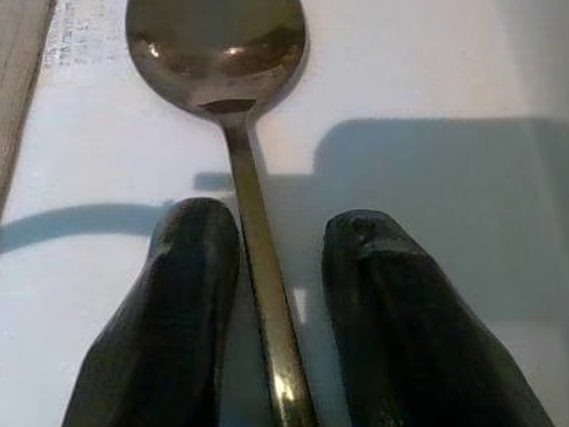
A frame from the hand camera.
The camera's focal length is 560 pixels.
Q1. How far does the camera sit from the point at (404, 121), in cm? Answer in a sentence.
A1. From the viewpoint of this photo, the point at (404, 121) is 11.6 centimeters away.

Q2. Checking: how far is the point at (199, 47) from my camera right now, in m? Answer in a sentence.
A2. From where the picture was taken, the point at (199, 47) is about 0.127 meters away.

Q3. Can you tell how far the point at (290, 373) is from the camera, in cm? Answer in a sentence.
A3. From the viewpoint of this photo, the point at (290, 373) is 9.2 centimeters away.

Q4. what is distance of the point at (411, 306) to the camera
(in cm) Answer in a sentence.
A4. From the viewpoint of this photo, the point at (411, 306) is 7.6 centimeters away.

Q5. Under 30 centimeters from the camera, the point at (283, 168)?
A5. Yes.

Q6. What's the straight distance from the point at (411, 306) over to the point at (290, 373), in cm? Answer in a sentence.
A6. A straight line from the point at (411, 306) to the point at (290, 373) would be 2.6 centimeters long.

